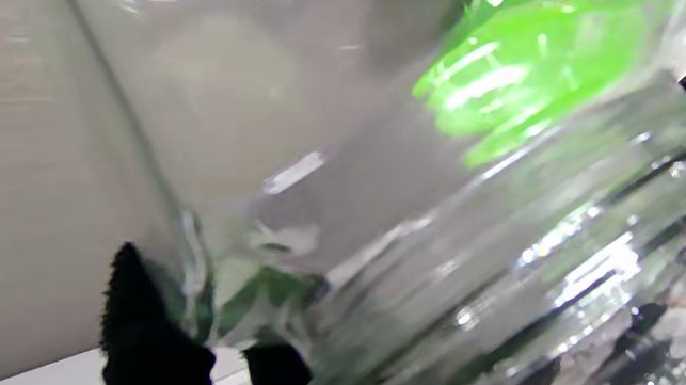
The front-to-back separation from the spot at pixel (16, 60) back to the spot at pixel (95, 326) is 8.3 inches.
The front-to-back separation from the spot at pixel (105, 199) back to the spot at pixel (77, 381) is 5.2 inches.
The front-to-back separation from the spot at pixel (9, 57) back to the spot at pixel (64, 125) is 1.5 inches.
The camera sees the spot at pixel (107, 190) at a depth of 11.0 inches.
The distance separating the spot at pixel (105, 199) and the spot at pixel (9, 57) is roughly 4.0 inches.
